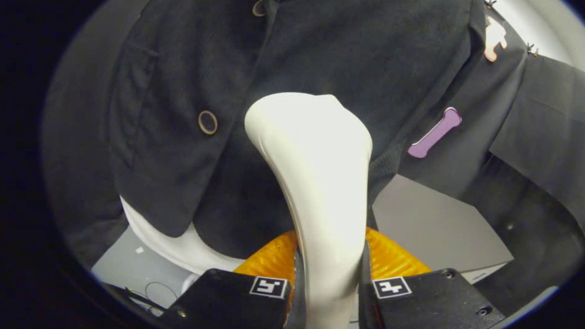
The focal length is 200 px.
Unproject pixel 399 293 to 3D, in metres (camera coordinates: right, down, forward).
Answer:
(0.036, 0.058, 0.053)

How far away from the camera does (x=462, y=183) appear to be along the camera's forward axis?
72.7 cm

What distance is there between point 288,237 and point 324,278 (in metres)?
0.040

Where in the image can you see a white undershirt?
(170, 245)

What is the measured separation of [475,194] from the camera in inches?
25.95

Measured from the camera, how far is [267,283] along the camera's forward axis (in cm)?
7.1

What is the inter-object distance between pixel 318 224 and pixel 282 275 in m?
0.036

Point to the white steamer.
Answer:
(318, 170)

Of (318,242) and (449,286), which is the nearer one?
(449,286)

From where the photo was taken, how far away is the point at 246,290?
0.065 meters

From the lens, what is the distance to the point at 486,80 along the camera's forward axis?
45.8cm

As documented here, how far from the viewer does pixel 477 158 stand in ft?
2.127

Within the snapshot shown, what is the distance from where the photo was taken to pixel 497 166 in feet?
1.846

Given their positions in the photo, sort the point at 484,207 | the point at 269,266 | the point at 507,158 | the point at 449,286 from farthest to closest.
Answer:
the point at 484,207, the point at 507,158, the point at 269,266, the point at 449,286

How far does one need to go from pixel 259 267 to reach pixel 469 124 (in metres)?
0.954

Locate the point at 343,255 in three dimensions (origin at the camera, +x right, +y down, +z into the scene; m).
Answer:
(0.025, 0.057, 0.095)

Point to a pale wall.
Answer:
(526, 5)

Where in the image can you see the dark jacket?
(330,48)

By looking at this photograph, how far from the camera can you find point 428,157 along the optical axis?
0.732 m

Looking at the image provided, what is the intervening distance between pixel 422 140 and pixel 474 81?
381 millimetres

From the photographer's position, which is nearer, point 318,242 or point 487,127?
point 318,242
